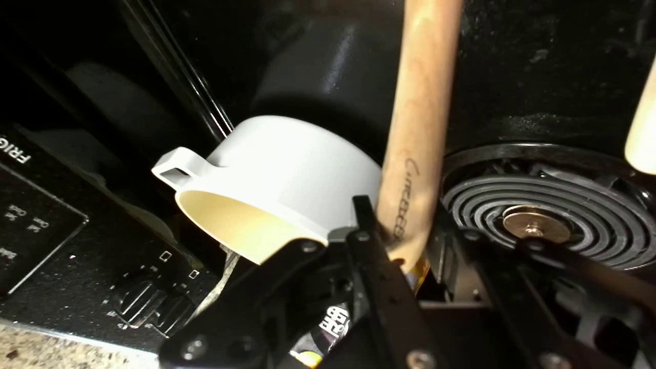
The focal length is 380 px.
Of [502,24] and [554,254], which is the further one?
[502,24]

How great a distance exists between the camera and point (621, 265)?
14.50 inches

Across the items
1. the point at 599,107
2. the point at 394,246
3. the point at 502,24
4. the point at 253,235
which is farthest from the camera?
the point at 253,235

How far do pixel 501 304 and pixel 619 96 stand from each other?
219 millimetres

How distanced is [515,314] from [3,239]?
1.237ft

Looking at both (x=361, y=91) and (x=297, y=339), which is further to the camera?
(x=361, y=91)

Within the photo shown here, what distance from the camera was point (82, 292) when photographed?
389 millimetres

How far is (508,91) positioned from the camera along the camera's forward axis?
265mm

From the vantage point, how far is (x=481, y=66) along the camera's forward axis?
257mm

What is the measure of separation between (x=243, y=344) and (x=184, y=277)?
0.473m

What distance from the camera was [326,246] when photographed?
0.416 feet

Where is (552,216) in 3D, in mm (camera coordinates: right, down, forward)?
(204, 28, 347)

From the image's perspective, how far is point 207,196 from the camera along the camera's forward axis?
43.2 centimetres

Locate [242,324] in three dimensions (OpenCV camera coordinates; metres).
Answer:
(-0.021, 0.032, 0.088)

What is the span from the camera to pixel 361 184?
35.7 centimetres

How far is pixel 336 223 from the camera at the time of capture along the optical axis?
326 mm

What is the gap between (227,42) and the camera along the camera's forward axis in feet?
1.131

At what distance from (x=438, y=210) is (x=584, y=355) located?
86 millimetres

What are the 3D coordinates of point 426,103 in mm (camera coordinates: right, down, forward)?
(34, -29, 135)

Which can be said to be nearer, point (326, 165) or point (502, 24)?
point (502, 24)

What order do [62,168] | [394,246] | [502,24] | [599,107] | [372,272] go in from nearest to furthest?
[372,272]
[394,246]
[502,24]
[599,107]
[62,168]

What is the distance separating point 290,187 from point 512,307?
9.97 inches

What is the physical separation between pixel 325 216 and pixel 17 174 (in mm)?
241
